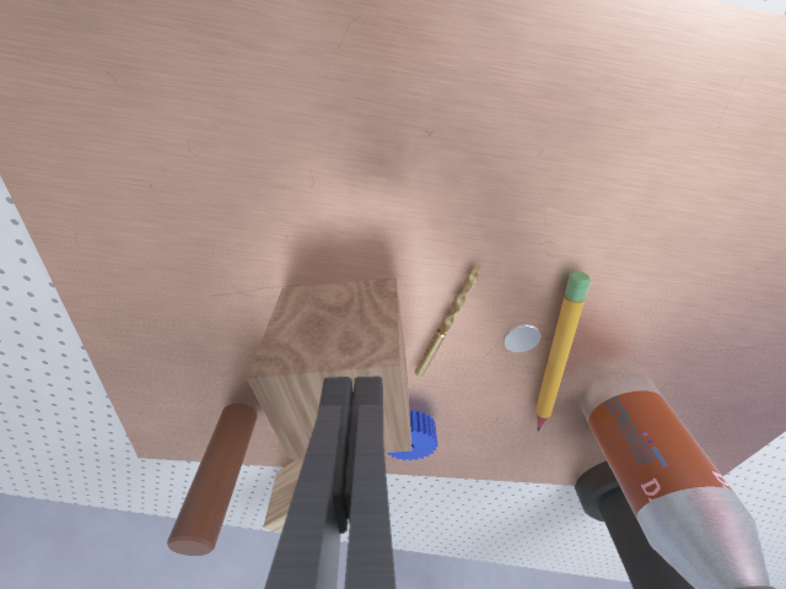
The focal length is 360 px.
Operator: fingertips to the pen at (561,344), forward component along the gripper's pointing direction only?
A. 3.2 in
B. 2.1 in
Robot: A.
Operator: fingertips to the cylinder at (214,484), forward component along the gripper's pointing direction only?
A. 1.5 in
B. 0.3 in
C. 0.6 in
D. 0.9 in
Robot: A.
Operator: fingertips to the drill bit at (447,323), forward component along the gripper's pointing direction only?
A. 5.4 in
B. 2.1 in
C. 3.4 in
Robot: C.
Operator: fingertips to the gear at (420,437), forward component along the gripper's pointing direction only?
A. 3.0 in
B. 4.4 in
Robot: A.
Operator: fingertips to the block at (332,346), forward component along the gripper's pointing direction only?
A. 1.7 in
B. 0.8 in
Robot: A.
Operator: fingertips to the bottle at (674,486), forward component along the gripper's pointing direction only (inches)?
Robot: 0.8 in
